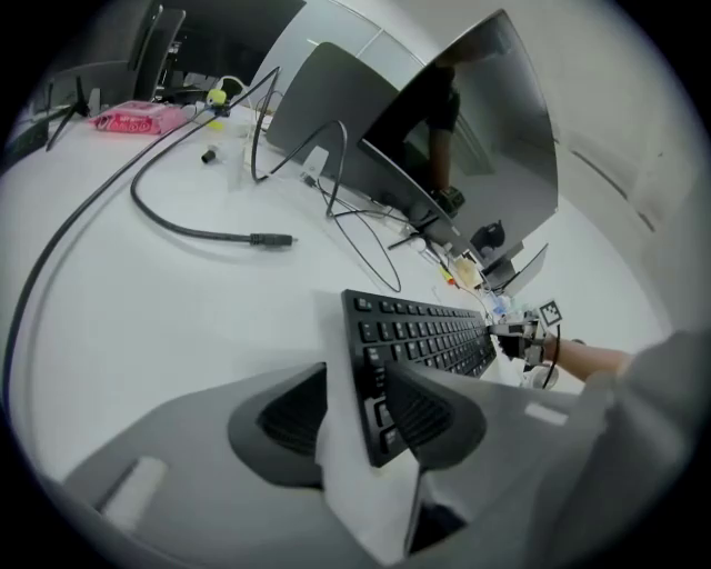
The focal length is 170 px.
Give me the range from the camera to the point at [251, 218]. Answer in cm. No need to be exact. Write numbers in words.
sixteen centimetres
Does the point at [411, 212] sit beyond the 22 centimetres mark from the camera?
yes
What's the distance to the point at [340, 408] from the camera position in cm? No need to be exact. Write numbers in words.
eleven centimetres
